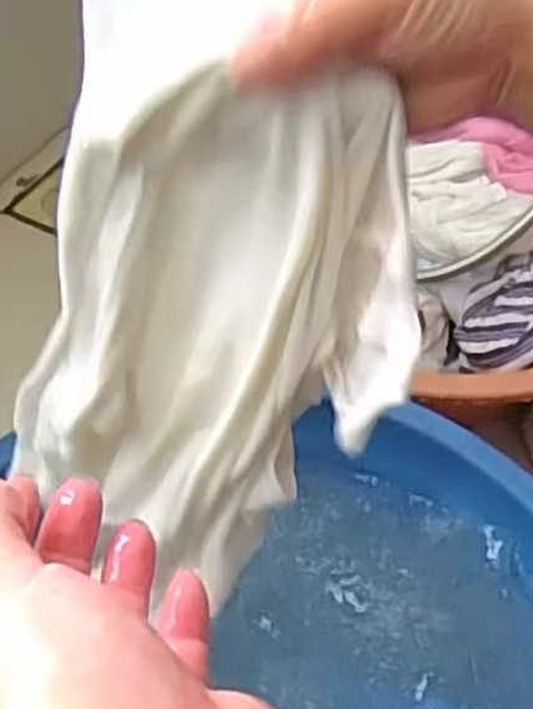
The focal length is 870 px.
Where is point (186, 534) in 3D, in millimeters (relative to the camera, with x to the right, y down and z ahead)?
(-39, 86, 416)

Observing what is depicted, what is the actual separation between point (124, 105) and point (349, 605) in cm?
39.9

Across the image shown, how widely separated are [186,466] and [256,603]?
0.228m

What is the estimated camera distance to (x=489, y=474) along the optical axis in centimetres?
60.8

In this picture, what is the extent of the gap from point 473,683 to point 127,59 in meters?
0.430

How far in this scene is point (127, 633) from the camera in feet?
0.529

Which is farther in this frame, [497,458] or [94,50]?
[497,458]

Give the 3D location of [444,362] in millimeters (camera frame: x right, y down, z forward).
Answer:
(168, 8, 825)

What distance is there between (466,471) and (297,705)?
0.649ft

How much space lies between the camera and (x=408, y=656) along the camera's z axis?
56.2 centimetres

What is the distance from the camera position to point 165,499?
1.353ft

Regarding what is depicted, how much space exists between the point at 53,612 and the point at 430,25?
0.704 feet

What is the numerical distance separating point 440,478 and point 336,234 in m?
0.350

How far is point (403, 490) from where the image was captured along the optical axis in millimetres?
640

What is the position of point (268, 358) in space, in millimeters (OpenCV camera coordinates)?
(1, 2, 355)

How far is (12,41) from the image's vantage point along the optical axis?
37.48 inches

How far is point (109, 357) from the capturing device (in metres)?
0.371

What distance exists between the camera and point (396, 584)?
0.597 m

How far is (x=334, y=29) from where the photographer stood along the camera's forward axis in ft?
0.876
